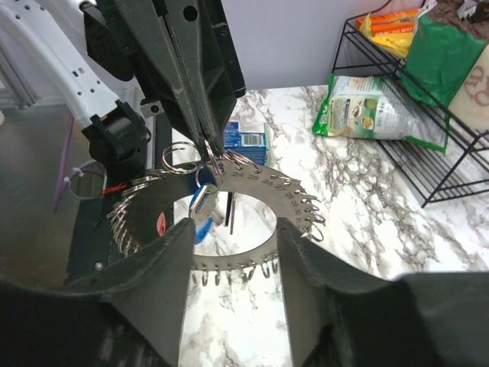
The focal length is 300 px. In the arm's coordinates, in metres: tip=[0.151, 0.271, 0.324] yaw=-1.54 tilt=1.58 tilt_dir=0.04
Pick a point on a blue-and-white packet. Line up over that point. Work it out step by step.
Blue-and-white packet: at (247, 139)
Where the gripper would land: (228, 357)
Gap right in the image ≈ 0.022 m
Gap up in the image ≈ 0.340 m
Image right, in the arm's axes = (cos(yaw), sin(yaw)) = (cos(-1.54), sin(-1.54)) = (0.031, -1.000)
Image up, in the arm's axes = (-sin(yaw), cos(yaw)) = (1.000, 0.031)
Move = gap right × image right + gap up × image up = 0.022 × (0.031, -1.000) + 0.340 × (1.000, 0.031) = (0.341, -0.011) m
Target = tip + move = (0.151, 0.271) + (0.341, -0.011) = (0.492, 0.260) m
Length of the move = √(0.341² + (-0.011)²) = 0.341 m
Lined up to begin with (within 0.02 m)? 0.341 ≥ 0.02, so no
